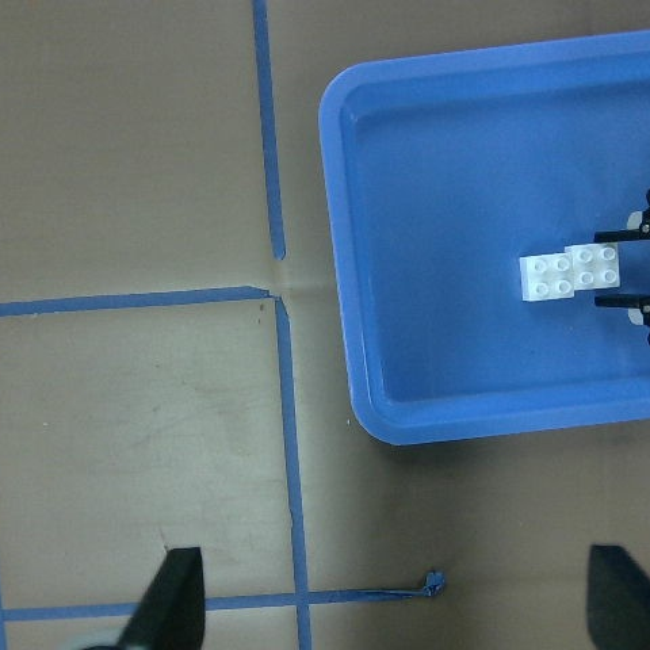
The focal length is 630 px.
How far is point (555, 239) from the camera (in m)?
0.464
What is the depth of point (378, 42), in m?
0.455
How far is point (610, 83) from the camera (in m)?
0.453
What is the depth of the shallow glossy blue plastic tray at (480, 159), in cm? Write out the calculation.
Physical size ≈ 26.5 cm
Edges: (545, 42), (588, 423)
Size in the image = √((588 - 545)² + (423 - 42)²) = 383 px
Distance = focal length × physical size / size in the image = 630 × 26.5 / 383 = 43.6 cm
